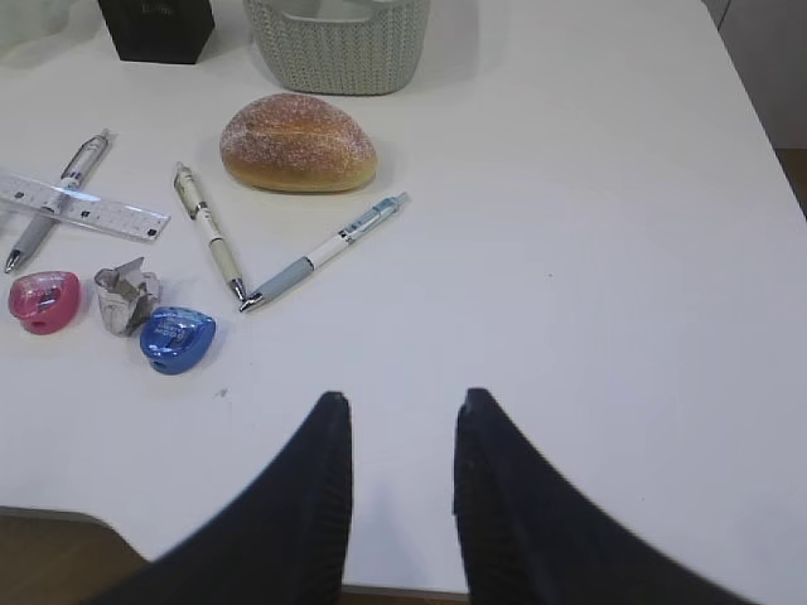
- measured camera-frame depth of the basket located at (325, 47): 49.6 cm
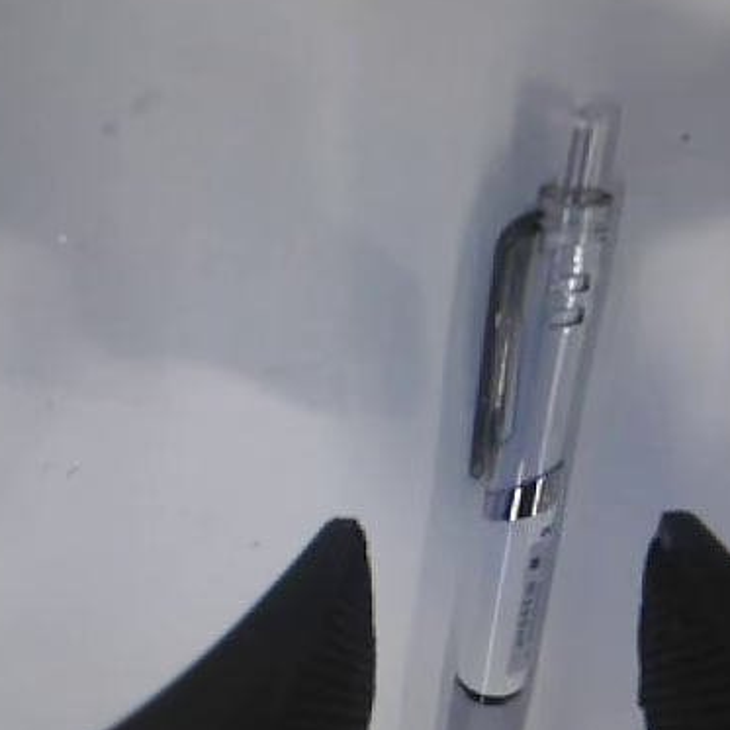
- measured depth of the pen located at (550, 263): 13.9 cm
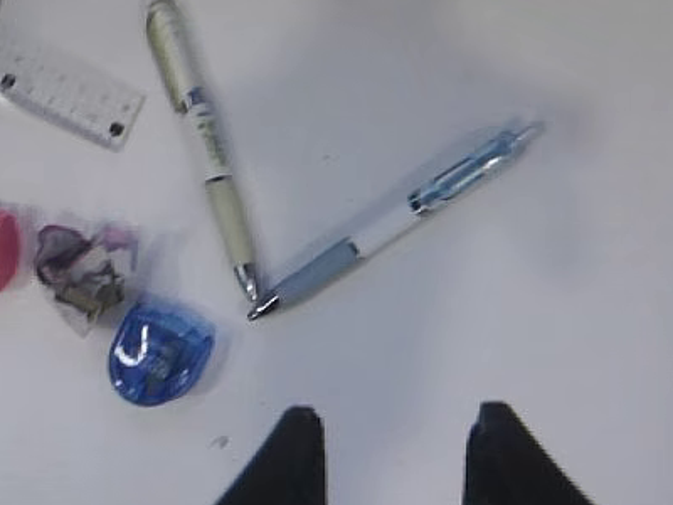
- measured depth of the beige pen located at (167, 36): 36.1 cm
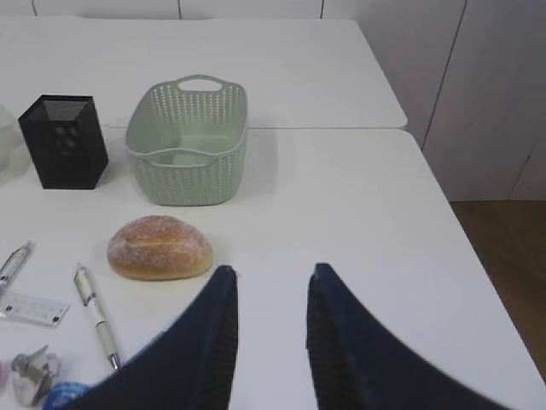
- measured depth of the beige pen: 45.7 cm
